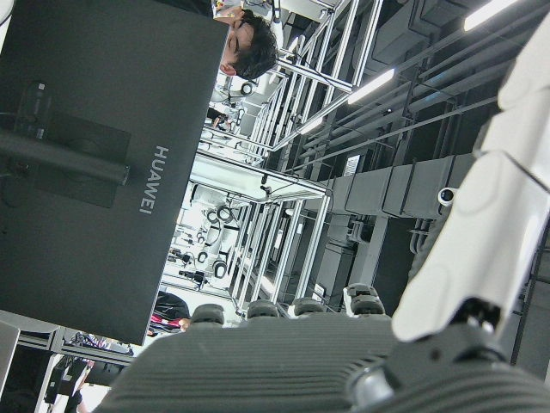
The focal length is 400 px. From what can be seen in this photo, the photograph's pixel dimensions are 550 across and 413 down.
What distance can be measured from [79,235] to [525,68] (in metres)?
0.625

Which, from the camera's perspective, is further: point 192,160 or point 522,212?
point 192,160

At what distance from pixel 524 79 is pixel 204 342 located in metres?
0.141

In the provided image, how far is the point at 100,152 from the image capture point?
60.7 centimetres

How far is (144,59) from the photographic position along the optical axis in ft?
1.995

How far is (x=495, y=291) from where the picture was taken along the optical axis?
8.8 cm

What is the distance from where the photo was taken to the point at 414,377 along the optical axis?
8.6cm

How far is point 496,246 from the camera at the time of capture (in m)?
0.089

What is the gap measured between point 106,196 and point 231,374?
0.547m

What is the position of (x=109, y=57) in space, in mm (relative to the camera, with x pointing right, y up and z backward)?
(-252, 231, -602)

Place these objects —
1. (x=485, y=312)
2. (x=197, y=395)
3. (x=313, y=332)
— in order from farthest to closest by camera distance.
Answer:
1. (x=313, y=332)
2. (x=197, y=395)
3. (x=485, y=312)

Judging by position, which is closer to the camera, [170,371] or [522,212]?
[522,212]

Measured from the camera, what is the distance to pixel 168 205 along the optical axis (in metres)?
0.626

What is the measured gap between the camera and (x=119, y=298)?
63.3 centimetres

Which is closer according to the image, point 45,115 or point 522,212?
point 522,212

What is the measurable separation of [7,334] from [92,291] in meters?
0.198

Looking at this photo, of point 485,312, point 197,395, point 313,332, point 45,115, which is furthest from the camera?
point 45,115

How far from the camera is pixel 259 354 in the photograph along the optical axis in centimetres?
13.9

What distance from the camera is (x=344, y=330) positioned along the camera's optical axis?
0.437 feet

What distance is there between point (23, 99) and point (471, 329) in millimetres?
687

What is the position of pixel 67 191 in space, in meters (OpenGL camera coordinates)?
(-0.317, 0.028, -0.606)

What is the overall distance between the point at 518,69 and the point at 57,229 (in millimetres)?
639

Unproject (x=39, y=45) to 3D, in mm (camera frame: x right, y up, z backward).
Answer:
(-354, 246, -594)
